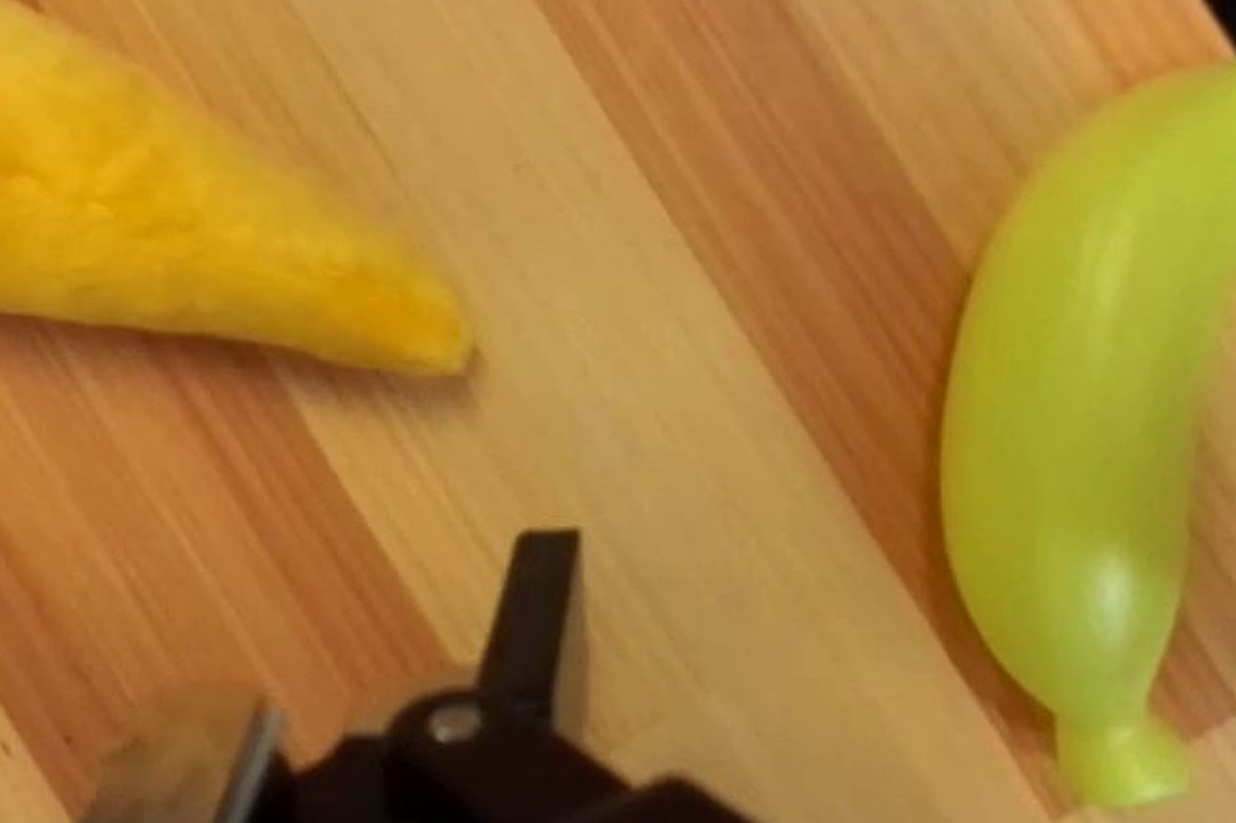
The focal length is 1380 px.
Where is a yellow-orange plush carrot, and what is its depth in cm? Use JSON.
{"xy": [34, 157], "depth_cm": 18.2}
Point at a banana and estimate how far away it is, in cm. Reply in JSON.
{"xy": [1099, 384], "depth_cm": 19.3}
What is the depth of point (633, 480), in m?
0.22
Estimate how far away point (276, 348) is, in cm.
22.1
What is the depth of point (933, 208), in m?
0.22
